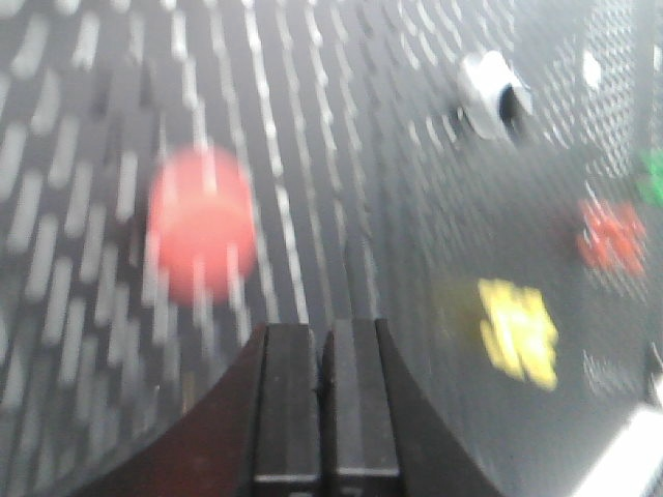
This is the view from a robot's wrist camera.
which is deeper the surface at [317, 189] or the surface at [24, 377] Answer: The surface at [317, 189]
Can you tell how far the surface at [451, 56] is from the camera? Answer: 288 millimetres
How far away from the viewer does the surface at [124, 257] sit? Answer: 179 millimetres
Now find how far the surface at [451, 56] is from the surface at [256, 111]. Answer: 138 millimetres
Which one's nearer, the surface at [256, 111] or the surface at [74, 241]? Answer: The surface at [74, 241]
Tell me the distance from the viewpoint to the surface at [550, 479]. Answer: 456 millimetres
